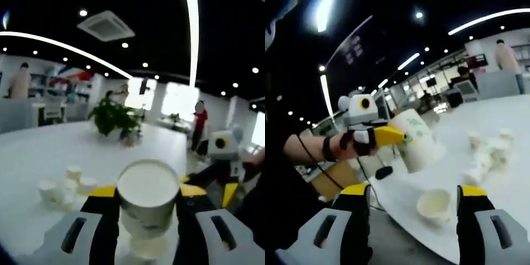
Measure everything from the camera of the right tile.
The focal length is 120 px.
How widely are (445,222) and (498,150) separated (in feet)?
0.711

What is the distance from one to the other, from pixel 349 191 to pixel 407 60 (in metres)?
5.079

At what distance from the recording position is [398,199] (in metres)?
0.346

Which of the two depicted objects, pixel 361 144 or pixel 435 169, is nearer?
pixel 361 144

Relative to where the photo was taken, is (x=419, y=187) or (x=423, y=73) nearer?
(x=419, y=187)

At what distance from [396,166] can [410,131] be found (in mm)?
448

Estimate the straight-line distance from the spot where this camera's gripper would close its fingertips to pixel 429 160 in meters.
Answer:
0.036

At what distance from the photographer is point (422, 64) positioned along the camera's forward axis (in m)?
5.000

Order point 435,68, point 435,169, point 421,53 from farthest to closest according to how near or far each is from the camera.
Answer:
point 435,68, point 421,53, point 435,169

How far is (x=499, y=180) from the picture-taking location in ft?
0.648

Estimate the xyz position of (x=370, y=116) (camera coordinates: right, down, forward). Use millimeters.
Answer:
(-61, -35, 260)

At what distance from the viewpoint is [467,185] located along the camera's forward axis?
0.854ft

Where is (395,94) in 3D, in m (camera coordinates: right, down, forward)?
(-0.129, -1.978, 5.830)

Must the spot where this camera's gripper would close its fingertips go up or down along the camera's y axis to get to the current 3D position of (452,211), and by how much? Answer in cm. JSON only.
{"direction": "down", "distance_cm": 13.6}

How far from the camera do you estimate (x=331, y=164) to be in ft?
5.138

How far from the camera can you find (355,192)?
86 mm

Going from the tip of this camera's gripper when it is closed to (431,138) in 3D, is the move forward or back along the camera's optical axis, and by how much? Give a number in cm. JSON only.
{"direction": "forward", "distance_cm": 3.2}

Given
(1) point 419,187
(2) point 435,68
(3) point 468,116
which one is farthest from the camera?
(2) point 435,68

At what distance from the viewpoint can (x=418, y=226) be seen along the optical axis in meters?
0.217

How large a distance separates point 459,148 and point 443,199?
0.320 metres

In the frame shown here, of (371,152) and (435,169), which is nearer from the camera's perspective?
(371,152)

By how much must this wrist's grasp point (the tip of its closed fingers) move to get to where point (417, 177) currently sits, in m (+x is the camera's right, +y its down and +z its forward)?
(0.044, 0.115, 0.290)

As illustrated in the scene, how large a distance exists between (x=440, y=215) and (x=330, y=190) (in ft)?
6.752

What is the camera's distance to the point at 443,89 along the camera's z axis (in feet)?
15.659

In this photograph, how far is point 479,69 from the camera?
2062 mm

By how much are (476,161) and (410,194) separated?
0.762 feet

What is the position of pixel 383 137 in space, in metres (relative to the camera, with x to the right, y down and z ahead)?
(-0.020, 0.007, 0.166)
